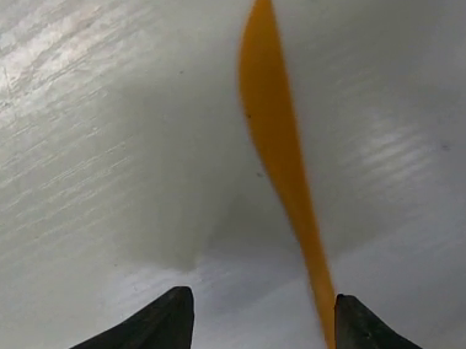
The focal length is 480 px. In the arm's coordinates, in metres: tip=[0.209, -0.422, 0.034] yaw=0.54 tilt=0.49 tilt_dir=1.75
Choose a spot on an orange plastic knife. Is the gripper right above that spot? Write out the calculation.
Orange plastic knife: pixel (280, 156)
Where the gripper would land: (253, 273)
Error right in the picture ≈ 0.009 m
Error up in the picture ≈ 0.040 m
Picture right, in the arm's axes = (cos(yaw), sin(yaw)) = (cos(0.54), sin(0.54)) = (0.858, 0.514)
Picture up, in the arm's axes = (-sin(yaw), cos(yaw)) = (-0.514, 0.858)
Move = error right × picture right + error up × picture up = 0.009 × (0.858, 0.514) + 0.040 × (-0.514, 0.858) = (-0.013, 0.039) m
Target = tip + move = (0.209, -0.422) + (-0.013, 0.039) = (0.196, -0.383) m
Length of the move = √((-0.013)² + 0.039²) = 0.041 m
Lined up (within 0.02 m)? 0.041 ≥ 0.02, so no
